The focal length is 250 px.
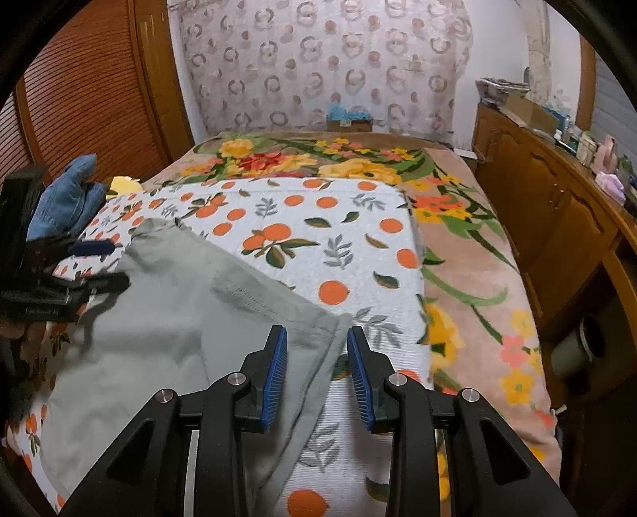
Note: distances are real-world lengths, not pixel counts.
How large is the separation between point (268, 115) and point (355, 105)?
0.677 m

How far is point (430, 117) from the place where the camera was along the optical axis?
1402mm

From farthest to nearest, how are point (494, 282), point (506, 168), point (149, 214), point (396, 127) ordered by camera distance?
1. point (396, 127)
2. point (506, 168)
3. point (494, 282)
4. point (149, 214)

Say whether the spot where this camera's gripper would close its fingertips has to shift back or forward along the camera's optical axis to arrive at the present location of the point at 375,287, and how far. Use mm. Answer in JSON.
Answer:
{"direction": "forward", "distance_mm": 51}

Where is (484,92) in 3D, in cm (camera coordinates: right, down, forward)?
(121.3, -131.1, 110.8)

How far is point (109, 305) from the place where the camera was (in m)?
0.137

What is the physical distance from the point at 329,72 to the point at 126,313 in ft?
6.186

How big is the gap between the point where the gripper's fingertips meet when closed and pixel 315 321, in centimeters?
2.3

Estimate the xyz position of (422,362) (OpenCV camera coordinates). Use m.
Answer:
(0.066, 0.055, 0.139)

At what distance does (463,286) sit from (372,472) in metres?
0.485

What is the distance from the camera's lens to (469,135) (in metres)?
1.444

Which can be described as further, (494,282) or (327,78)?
(327,78)

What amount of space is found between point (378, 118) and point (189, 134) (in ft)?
5.161

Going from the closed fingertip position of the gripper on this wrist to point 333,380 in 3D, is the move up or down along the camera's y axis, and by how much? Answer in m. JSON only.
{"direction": "down", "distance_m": 0.025}

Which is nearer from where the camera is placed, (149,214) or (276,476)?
(276,476)

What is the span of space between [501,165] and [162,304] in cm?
174.3

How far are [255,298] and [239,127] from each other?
6.783 feet

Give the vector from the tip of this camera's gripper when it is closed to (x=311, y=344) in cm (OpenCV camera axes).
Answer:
(-0.4, 0.4, 1.0)

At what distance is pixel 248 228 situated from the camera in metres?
0.236

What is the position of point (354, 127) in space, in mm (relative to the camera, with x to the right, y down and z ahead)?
(253, -969, 1432)

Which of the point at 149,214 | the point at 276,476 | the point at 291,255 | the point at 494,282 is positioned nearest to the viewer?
the point at 276,476

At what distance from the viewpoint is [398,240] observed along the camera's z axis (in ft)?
0.698

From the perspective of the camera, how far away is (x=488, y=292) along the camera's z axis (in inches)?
18.32

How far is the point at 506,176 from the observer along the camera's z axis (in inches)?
42.92

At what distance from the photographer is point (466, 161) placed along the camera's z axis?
1.433 metres

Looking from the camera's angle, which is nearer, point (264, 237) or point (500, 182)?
point (264, 237)

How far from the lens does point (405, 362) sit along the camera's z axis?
0.457ft
